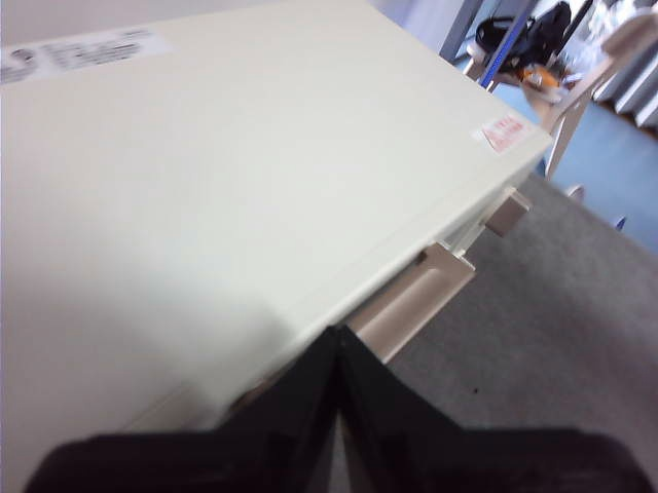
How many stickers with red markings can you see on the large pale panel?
There is one sticker with red markings on the panel.
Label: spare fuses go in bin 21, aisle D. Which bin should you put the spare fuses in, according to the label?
Bin 21.
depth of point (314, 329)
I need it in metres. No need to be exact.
0.18 m
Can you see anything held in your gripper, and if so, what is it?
No, I can't see anything held in my gripper.
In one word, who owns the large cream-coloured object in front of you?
Unknown; I can't tell who owns it from the photo.
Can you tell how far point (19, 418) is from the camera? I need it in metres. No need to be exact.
0.13 m
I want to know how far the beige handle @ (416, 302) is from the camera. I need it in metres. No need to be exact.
0.22 m
